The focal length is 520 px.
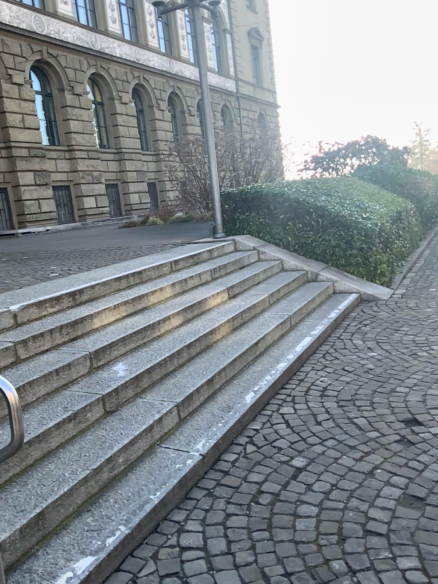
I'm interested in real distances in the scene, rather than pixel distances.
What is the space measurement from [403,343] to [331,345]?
64cm

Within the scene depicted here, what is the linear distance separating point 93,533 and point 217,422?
117 cm

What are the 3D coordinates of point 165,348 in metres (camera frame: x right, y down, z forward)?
(-0.42, 0.44, 4.08)

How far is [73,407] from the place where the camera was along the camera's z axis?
10.1ft

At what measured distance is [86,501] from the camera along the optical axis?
2.56 m

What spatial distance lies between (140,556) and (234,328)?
2.73 m

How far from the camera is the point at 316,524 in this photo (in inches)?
95.8

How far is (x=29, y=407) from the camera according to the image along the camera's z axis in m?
2.99

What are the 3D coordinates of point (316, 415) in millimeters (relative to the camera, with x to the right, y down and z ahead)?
(652, 823, 3547)

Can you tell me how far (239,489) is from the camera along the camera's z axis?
2.76 metres

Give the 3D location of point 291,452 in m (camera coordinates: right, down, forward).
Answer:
(0.42, 0.94, 3.10)

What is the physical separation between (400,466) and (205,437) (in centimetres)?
110

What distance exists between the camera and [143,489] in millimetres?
2667

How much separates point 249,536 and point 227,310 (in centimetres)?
262

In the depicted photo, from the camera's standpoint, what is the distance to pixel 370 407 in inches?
141

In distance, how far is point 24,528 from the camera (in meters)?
2.23

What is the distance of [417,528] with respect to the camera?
92.2 inches
